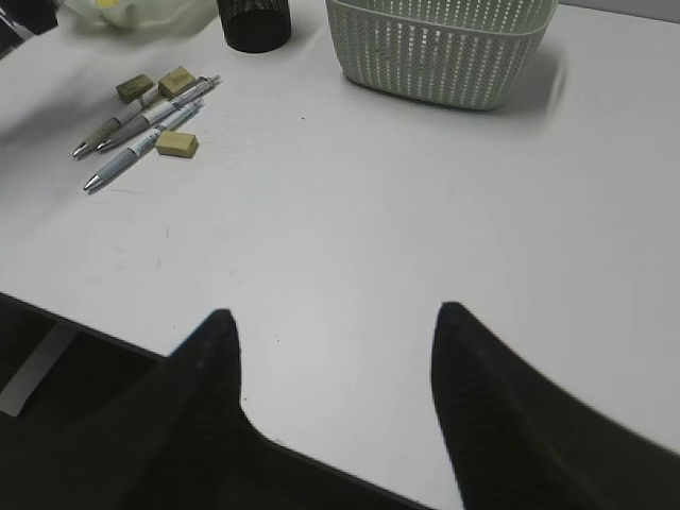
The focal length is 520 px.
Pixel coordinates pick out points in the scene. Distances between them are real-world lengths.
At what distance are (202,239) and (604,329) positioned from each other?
31.1cm

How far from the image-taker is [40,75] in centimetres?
57.4

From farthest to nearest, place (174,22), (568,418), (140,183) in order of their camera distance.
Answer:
(174,22) → (140,183) → (568,418)

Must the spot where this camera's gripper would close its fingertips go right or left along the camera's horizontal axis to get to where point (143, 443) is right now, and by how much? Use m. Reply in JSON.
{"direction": "left", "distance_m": 0.025}

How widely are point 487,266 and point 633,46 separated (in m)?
0.347

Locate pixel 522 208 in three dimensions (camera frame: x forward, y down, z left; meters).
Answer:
(0.437, -0.023, -0.150)

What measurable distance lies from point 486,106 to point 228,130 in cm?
25.0

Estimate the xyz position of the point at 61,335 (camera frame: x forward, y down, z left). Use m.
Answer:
(1.149, 0.217, 0.615)

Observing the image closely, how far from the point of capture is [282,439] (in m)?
0.332

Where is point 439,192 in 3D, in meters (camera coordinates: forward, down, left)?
(0.451, -0.037, -0.084)

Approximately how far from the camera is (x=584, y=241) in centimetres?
41.4

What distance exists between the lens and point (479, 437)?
9.0 cm

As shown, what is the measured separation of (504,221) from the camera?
0.429 metres

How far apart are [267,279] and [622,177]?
0.315m

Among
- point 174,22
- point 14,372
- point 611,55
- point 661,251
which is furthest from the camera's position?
point 14,372

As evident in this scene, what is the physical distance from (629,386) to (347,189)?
25.6 cm

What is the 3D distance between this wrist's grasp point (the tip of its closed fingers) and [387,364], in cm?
24.8

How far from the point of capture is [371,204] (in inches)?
17.53

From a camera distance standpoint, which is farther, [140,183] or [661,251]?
[140,183]

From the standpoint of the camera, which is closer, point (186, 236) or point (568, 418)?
point (568, 418)

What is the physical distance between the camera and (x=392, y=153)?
482mm

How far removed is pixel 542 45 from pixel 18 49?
0.593 meters

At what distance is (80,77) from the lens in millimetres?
571

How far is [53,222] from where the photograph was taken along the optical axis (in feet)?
1.471

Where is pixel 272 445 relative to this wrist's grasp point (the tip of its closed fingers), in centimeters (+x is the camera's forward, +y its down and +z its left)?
(21.0, 10.7, 4.3)

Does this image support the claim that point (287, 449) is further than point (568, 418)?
Yes

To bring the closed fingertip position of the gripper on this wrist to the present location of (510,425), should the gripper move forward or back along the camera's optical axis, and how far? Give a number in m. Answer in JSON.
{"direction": "back", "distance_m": 0.045}
